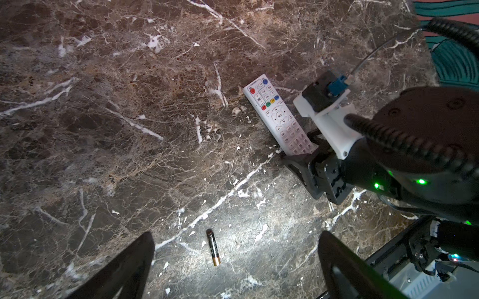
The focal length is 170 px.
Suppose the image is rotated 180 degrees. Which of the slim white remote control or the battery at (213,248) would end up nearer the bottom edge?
the slim white remote control
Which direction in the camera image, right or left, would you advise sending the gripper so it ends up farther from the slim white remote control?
left
